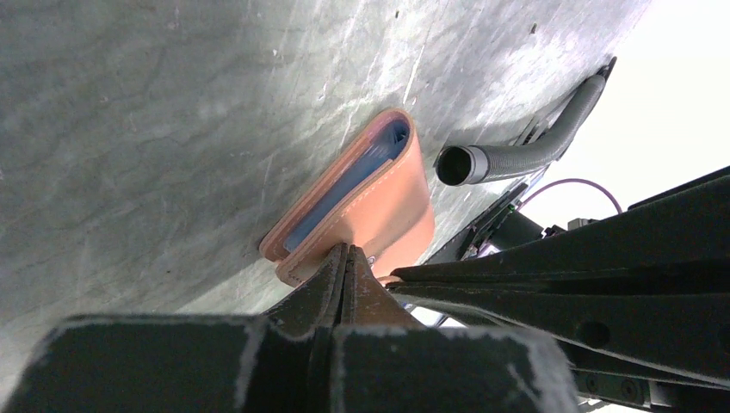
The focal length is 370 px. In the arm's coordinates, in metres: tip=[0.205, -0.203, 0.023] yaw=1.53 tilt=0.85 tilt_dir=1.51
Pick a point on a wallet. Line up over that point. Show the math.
Wallet: at (363, 208)
Spot straight below the gripper: (315, 226)
Offset right in the image ≈ 0.010 m
Offset up in the image ≈ 0.017 m
Image right, in the arm's axes = (cos(yaw), sin(yaw)) = (cos(1.53), sin(1.53)) = (0.041, 0.999)
Image up, in the arm's axes = (-sin(yaw), cos(yaw)) = (-0.999, 0.041)
Move = offset right × image right + offset up × image up = 0.010 × (0.041, 0.999) + 0.017 × (-0.999, 0.041) = (-0.017, 0.011) m
Goal = tip + move = (0.205, -0.203) + (-0.017, 0.011) = (0.188, -0.192) m
Length of the move = √((-0.017)² + 0.011²) = 0.02025 m
Already lined up (within 0.02 m)? 0.02025 ≥ 0.02, so no
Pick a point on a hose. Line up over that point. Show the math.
Hose: at (475, 163)
Spot straight below the gripper: (315, 226)
Offset right in the image ≈ 0.101 m
Offset up in the image ≈ -0.023 m, ignoring height (the point only appears above the landing spot because of the viewpoint)
Image right, in the arm's axes = (cos(yaw), sin(yaw)) = (cos(1.53), sin(1.53)) = (0.041, 0.999)
Image up, in the arm's axes = (-sin(yaw), cos(yaw)) = (-0.999, 0.041)
Move = offset right × image right + offset up × image up = 0.101 × (0.041, 0.999) + (-0.023) × (-0.999, 0.041) = (0.027, 0.100) m
Goal = tip + move = (0.205, -0.203) + (0.027, 0.100) = (0.232, -0.103) m
Length of the move = √(0.027² + 0.100²) = 0.104 m
Already lined up (within 0.02 m)? 0.104 ≥ 0.02, so no
